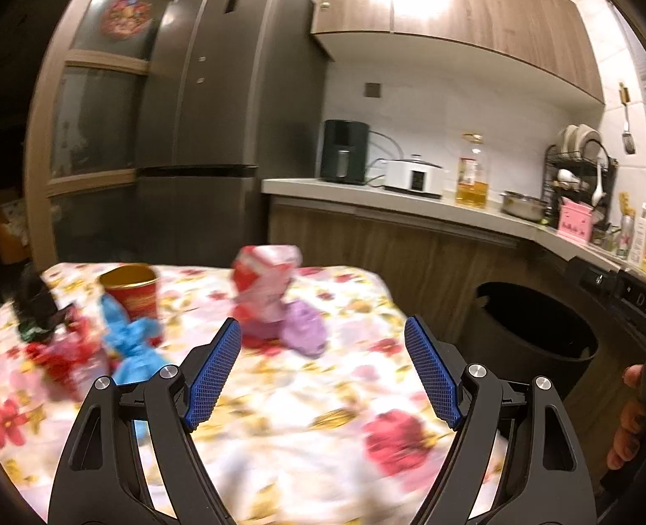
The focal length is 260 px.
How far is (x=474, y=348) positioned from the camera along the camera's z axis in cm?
26.1

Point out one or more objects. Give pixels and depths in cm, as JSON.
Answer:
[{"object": "grey fridge", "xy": [201, 155], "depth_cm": 78.6}, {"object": "red cup", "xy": [132, 291], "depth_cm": 20.0}, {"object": "floral tablecloth", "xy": [285, 408], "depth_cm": 19.7}]

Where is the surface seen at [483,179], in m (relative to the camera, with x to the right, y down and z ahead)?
(0.720, -0.364, 0.941)

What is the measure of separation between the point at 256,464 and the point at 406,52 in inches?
57.20

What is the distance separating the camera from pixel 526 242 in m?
0.664

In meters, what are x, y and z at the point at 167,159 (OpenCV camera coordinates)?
(-0.640, -0.417, 0.846)

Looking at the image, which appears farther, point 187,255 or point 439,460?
point 187,255

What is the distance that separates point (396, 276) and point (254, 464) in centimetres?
77.3

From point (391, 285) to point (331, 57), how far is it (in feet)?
4.098

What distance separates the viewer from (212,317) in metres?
0.314

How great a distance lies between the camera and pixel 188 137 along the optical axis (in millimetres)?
782

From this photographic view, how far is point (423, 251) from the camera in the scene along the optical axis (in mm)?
793

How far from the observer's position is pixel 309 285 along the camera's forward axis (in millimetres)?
479

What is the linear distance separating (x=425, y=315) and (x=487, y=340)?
25.50 inches

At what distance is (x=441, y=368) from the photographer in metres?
0.075

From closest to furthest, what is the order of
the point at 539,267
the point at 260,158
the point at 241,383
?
the point at 241,383
the point at 539,267
the point at 260,158

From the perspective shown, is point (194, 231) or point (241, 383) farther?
point (194, 231)

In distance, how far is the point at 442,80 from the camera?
99.8 centimetres
